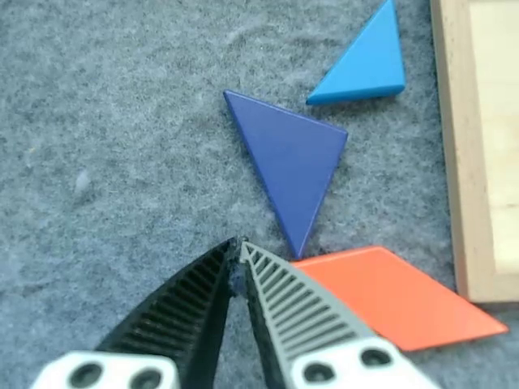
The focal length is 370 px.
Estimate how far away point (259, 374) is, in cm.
13.2
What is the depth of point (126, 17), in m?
0.145
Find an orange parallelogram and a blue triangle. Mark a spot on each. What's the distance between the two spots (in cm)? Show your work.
Orange parallelogram: pixel (397, 296), depth ≈ 11.9 cm
Blue triangle: pixel (365, 66), depth ≈ 12.7 cm
Gap in the image plane ≈ 7.8 cm
Depth gap = 12.7 − 11.9 = 0.8 cm
Distance = √(gap in the image plane² + depth gap²) = √(7.8² + 0.8²) = 7.8 cm
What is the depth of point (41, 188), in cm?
14.3
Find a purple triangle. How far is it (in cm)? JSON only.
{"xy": [288, 158], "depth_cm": 12.6}
